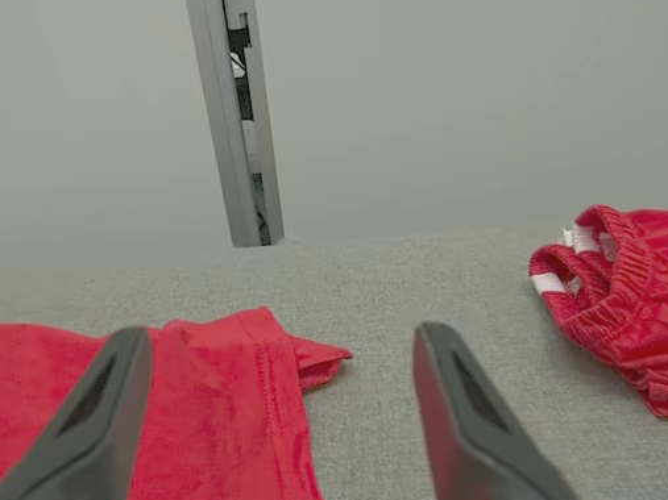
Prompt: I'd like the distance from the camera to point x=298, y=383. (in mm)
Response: 290 mm

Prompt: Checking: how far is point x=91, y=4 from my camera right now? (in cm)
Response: 65.8 cm

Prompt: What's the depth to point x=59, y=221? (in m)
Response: 0.767 m

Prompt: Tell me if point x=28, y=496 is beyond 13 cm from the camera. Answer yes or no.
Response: No

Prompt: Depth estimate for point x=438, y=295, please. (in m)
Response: 0.387 m

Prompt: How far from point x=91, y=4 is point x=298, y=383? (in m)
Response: 0.540 m

